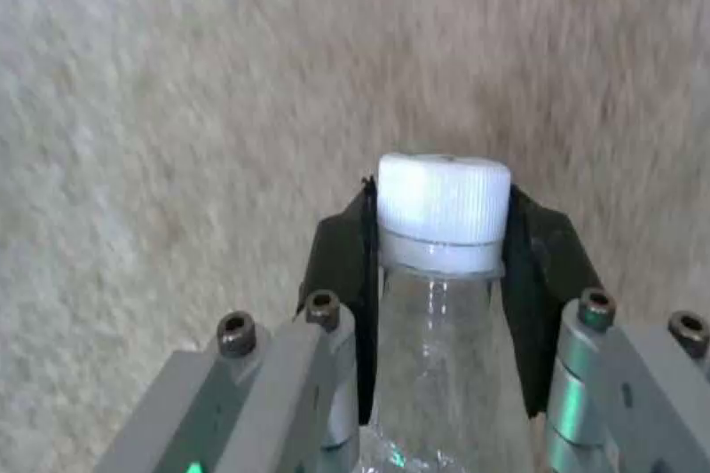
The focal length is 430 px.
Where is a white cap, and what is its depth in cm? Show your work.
Location: (442, 203)
Endpoints: (377, 208), (505, 220)
Size in pixels = √((505 − 377)² + (220 − 208)²) = 129 px
Actual size ≈ 3.4 cm
Distance from the camera = focal length × actual size ÷ size in pixels = 430 × 3.4 ÷ 129 = 11.3 cm
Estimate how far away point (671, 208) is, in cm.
12.2
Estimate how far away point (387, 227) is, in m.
0.12
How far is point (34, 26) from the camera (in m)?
0.15
